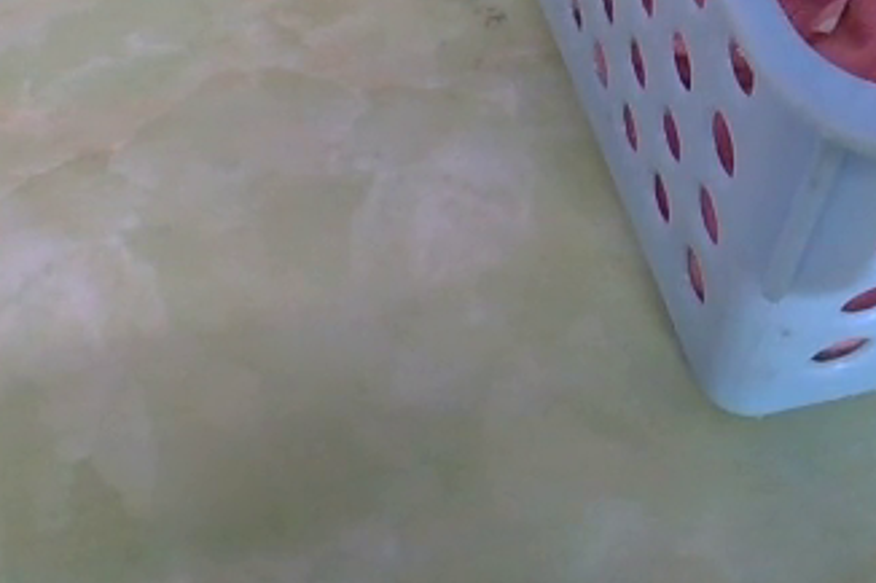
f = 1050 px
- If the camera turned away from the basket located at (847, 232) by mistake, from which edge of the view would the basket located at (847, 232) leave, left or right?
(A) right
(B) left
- A
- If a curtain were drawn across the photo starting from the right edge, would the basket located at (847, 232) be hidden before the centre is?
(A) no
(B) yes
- B
